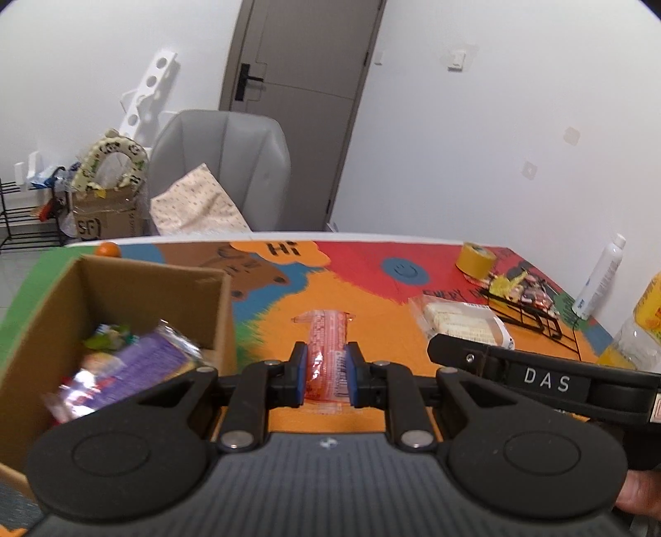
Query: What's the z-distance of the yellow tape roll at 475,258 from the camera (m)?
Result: 0.586 m
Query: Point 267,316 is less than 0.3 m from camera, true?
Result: no
